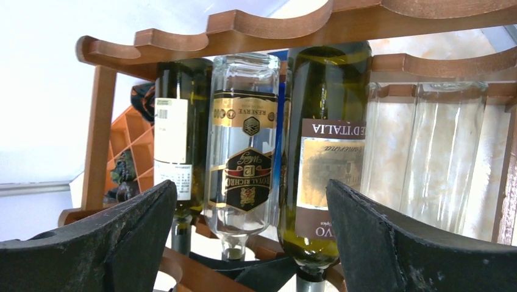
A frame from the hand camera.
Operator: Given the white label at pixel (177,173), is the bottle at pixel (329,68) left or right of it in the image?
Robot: right
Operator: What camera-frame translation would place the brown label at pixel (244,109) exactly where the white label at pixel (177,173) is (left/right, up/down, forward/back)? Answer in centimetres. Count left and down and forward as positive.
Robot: [8.6, 6.9, 6.1]
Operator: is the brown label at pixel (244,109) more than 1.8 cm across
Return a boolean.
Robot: true
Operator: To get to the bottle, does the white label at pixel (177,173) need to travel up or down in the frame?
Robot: up
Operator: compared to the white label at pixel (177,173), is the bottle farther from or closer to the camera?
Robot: closer
